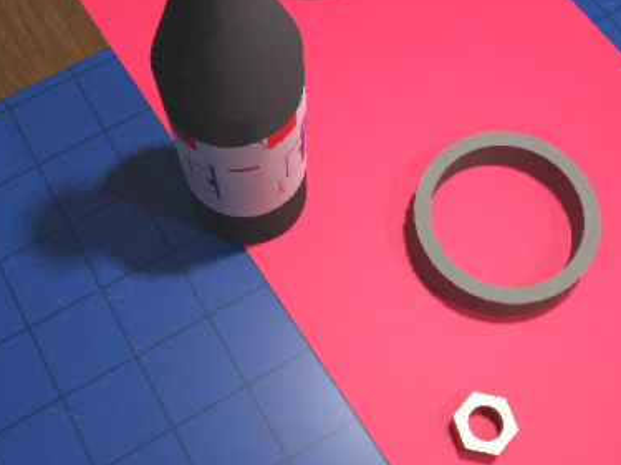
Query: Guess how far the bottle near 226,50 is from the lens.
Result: around 30.3 centimetres
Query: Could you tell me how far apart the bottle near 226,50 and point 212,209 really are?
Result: around 13.1 centimetres
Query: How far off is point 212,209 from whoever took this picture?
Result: around 42.2 centimetres
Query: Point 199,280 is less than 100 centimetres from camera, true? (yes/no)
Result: yes
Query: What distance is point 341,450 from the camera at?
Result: around 42.3 centimetres
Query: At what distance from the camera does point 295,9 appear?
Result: around 50.9 centimetres
